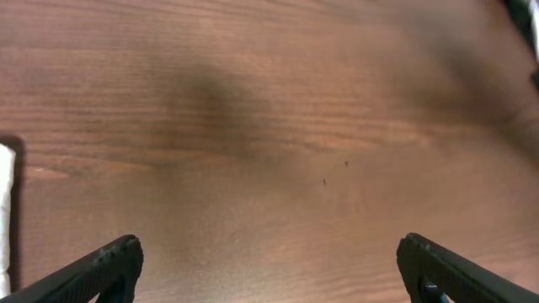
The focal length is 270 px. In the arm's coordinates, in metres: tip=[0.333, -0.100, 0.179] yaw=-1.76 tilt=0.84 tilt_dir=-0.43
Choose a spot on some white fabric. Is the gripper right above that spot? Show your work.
White fabric: at (6, 152)
Spot straight below the gripper: (220, 249)
Offset right in the picture ≈ -0.186 m
Offset up in the picture ≈ 0.075 m
Picture right, in the arm's axes = (cos(yaw), sin(yaw)) = (cos(-1.76), sin(-1.76)) = (-0.188, -0.982)
Picture up, in the arm's axes = (-sin(yaw), cos(yaw)) = (0.982, -0.188)
Move = offset right × picture right + offset up × picture up = -0.186 × (-0.188, -0.982) + 0.075 × (0.982, -0.188) = (0.109, 0.169) m
New position = tip + move = (0.333, -0.100) + (0.109, 0.169) = (0.442, 0.069) m
Distance to move = √(0.109² + 0.169²) = 0.201 m
Lined up (within 0.02 m)? 0.201 ≥ 0.02, so no
